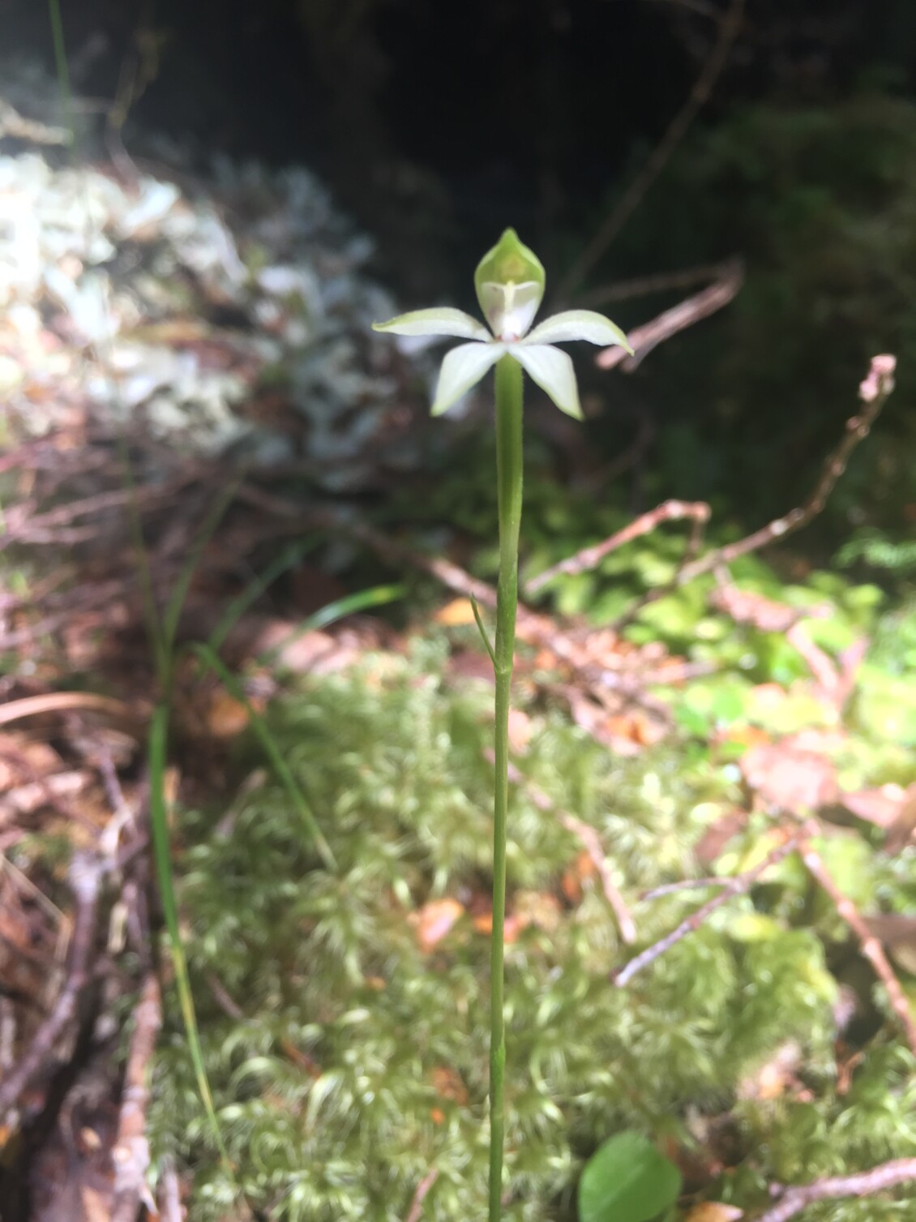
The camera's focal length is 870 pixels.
The distance from the slender flower stalk seen at 460,375 to the green grass blade seen at 173,913 is 70 millimetres.
Measured from the camera, the farther of the slender flower stalk and the green grass blade seen at 173,913 is the green grass blade.
The white petal seen at 435,324 is at a depth of 68 millimetres.
In reality, the green grass blade seen at 173,913 is 2 millimetres wide.
